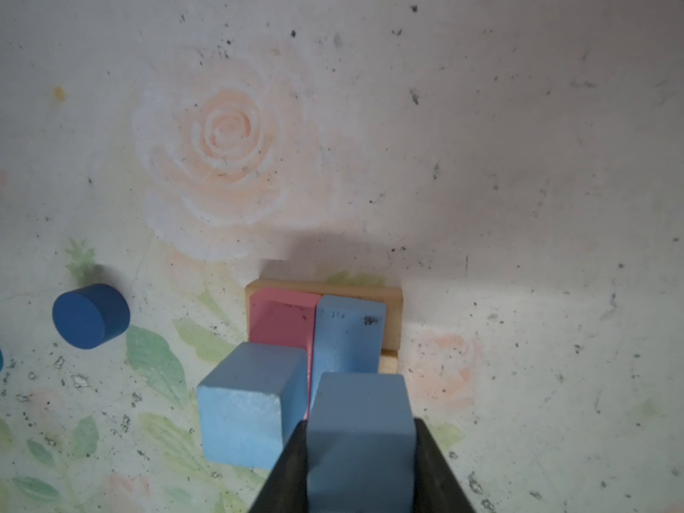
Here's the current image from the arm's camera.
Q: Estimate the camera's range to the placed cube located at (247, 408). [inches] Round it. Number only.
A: 4
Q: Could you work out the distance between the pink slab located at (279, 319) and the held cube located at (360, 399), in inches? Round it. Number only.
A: 2
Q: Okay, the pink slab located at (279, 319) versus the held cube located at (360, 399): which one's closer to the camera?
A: held cube
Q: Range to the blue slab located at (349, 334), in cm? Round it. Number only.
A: 12
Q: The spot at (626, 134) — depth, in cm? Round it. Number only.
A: 11
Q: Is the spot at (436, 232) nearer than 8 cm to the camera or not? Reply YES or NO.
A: NO
